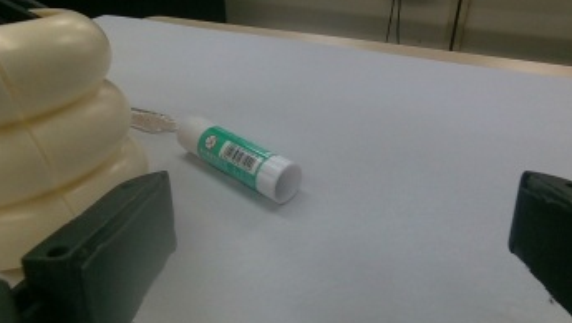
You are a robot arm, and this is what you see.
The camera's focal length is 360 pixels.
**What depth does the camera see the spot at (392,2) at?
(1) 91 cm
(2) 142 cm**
(2)

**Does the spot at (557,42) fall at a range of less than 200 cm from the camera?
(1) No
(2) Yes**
(2)

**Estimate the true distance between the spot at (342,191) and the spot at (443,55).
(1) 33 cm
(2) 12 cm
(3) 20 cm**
(1)

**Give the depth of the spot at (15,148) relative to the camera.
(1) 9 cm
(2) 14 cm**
(2)

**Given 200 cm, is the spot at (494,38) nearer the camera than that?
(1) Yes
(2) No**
(1)

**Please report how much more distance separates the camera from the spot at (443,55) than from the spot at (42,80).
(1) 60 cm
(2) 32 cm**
(2)

